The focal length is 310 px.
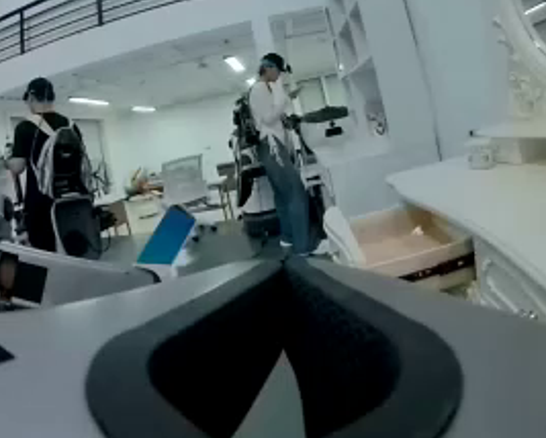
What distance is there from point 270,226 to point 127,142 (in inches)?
150.89

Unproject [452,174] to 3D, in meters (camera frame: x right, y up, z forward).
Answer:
(0.501, 0.096, 0.793)

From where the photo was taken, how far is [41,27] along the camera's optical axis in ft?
11.218

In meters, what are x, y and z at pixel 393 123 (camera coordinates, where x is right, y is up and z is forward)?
(0.599, 0.440, 1.407)

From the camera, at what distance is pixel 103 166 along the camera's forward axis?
540.1cm

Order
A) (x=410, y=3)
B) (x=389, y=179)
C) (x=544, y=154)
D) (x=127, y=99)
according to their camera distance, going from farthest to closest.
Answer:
(x=127, y=99), (x=410, y=3), (x=389, y=179), (x=544, y=154)

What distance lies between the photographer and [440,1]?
91.6 centimetres

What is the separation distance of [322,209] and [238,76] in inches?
124.48

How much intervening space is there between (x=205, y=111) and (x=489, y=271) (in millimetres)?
5041

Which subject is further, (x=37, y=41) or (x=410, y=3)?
(x=37, y=41)

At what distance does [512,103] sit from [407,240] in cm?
51.2

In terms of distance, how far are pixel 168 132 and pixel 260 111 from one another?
3366 millimetres

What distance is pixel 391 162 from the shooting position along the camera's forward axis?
146.1 cm

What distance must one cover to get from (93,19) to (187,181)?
2754 mm

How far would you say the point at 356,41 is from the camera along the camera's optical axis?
1.547 m

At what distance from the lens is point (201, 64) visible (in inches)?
173.23

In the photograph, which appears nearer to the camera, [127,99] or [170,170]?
[170,170]

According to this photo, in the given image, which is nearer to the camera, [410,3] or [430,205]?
[430,205]

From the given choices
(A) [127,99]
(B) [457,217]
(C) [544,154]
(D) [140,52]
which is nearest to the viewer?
(B) [457,217]

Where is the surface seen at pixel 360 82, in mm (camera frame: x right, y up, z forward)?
(619, 912, 1938)

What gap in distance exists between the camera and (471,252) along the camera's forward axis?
0.567m

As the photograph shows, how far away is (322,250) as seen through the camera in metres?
2.283

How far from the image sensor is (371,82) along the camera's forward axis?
1.926 meters
